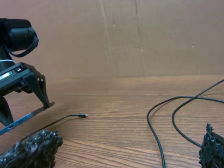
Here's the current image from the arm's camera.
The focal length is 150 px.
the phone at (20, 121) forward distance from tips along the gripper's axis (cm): 14.3
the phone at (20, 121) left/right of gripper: left
